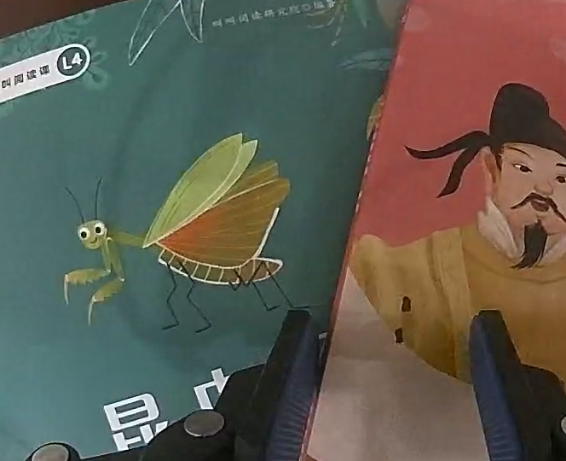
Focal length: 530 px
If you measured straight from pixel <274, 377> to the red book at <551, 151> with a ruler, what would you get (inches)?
4.0in
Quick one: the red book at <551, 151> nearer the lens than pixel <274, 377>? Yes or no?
No
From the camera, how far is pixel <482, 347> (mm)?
101mm
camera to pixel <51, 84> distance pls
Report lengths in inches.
5.9in
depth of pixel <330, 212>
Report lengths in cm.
14.7cm
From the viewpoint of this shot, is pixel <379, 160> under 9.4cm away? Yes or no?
No
